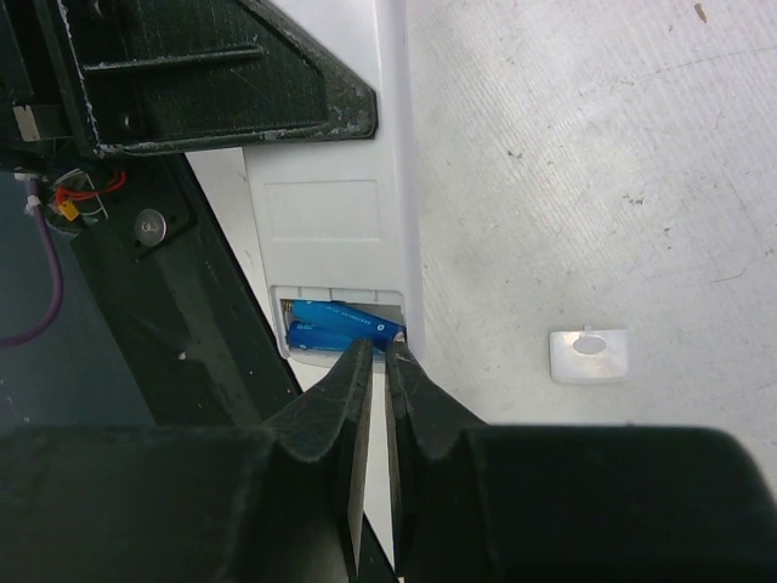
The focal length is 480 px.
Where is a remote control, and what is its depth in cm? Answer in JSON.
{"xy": [328, 225], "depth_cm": 14.6}
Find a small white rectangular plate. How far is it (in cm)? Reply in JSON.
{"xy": [588, 355], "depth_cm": 30.7}
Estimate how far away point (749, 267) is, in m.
0.279
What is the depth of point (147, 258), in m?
0.391
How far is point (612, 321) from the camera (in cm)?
30.2
